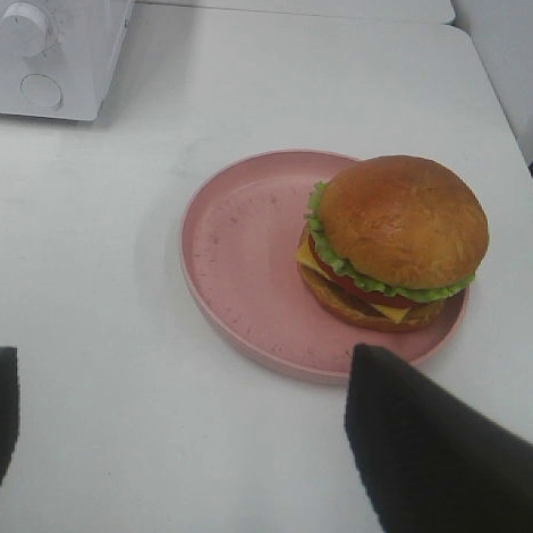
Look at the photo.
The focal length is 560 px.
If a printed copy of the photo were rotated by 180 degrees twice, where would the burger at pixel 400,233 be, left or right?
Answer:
Right
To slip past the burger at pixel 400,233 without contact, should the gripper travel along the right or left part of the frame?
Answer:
Left
